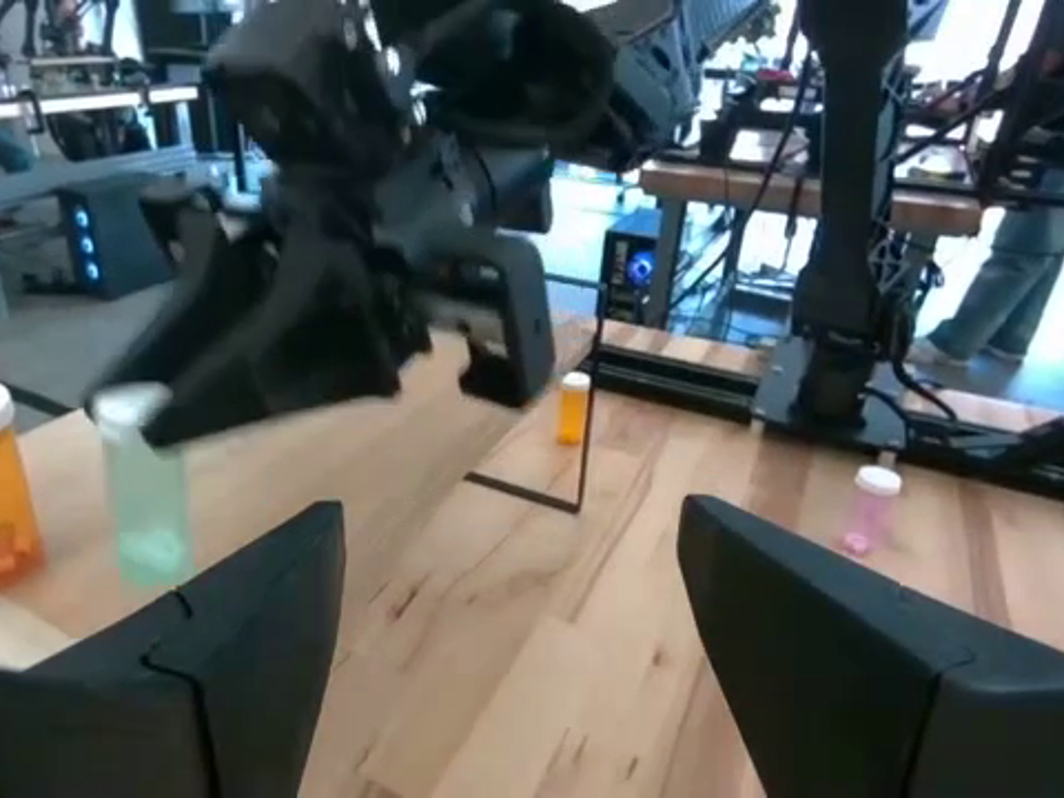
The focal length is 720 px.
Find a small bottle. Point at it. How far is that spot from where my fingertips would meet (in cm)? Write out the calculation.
Where the fingertips would meet: pixel (512, 531), depth ≈ 11.0 cm
Small bottle: pixel (145, 475), depth ≈ 22.4 cm
Ahead = object depth − fingertip depth = 22.4 − 11.0 = 11.4 cm
Right of the fingertips ≈ -10.4 cm
Down from the fingertips ≈ 0.3 cm
Distance = √(ahead² + right² + down²) = √(11.4² + (-10.4)² + 0.3²) = 15.4 cm
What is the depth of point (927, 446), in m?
0.621
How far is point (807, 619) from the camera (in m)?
0.074
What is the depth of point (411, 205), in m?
0.242
